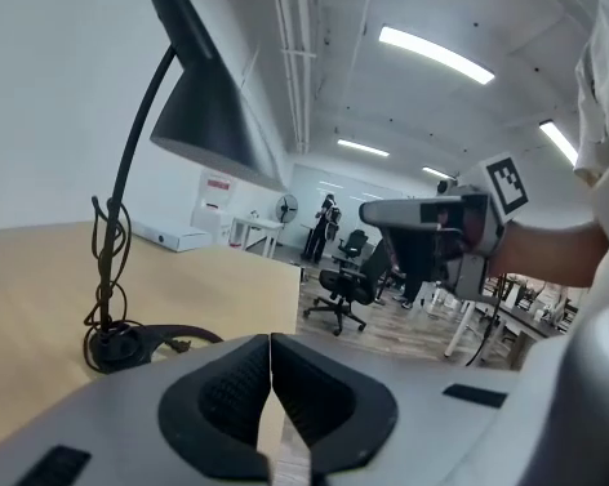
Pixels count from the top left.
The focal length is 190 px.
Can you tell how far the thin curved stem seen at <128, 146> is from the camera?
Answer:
133 millimetres
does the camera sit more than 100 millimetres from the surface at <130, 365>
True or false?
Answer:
true
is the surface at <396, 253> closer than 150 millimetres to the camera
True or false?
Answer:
false
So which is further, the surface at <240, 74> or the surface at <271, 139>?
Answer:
the surface at <271, 139>
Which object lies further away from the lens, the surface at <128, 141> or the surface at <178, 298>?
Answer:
the surface at <178, 298>
